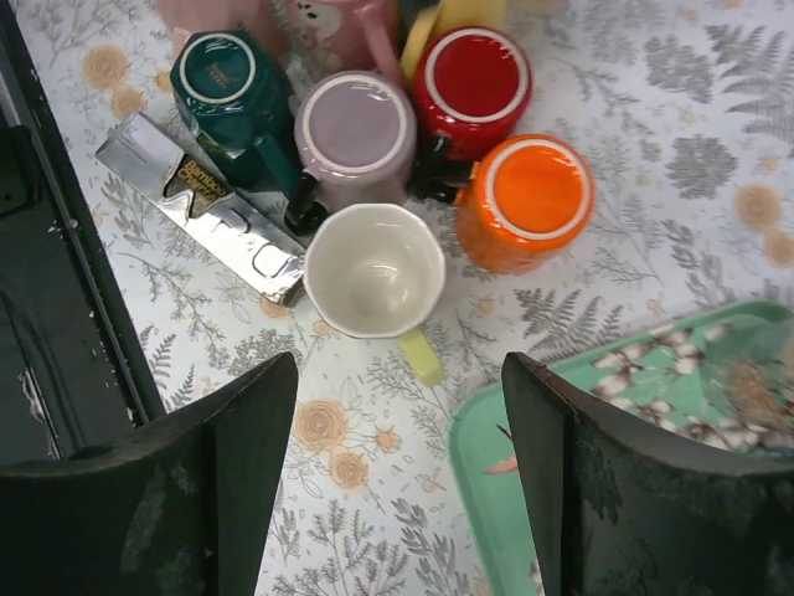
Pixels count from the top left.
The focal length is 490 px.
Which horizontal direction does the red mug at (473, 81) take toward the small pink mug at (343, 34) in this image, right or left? left
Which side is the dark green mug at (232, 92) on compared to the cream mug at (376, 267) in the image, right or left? left
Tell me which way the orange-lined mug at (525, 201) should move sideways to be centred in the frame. left
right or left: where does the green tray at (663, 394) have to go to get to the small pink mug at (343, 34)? left
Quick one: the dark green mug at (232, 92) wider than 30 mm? yes
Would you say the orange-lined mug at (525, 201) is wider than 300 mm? no
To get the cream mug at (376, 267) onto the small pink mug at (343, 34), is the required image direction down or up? up
